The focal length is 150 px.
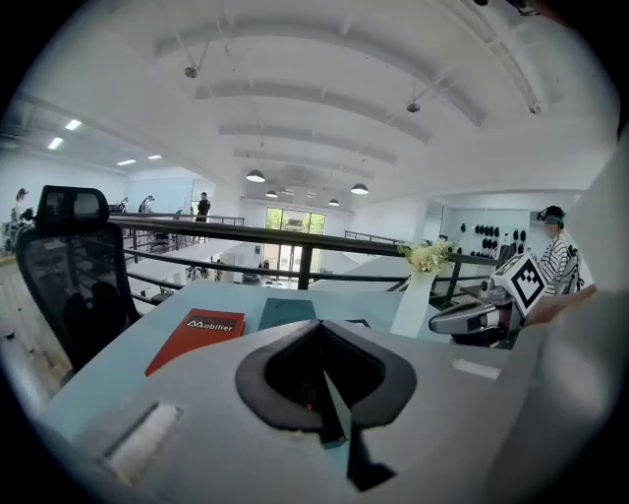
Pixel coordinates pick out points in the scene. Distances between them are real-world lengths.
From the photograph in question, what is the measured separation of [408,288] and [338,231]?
6.228 meters

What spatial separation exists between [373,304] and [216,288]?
712 millimetres

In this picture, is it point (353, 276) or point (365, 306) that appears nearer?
point (365, 306)

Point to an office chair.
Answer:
(69,266)

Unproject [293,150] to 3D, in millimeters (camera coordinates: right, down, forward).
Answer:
(-741, -3174, 4250)

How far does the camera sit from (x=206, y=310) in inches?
14.57

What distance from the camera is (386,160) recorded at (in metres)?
4.140

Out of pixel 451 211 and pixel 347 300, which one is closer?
pixel 347 300

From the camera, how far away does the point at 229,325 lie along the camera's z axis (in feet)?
1.112

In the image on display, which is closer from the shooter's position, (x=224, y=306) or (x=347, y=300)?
(x=224, y=306)

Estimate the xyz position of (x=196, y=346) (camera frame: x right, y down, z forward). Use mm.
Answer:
(-266, 218, 240)

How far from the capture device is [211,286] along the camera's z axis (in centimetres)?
58.5

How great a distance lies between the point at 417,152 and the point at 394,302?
15.342 ft

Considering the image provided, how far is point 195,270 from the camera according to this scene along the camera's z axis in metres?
3.805

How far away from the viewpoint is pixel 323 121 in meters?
3.075

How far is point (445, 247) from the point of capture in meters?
0.334

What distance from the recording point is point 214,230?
689mm

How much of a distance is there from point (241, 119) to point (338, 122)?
2569mm
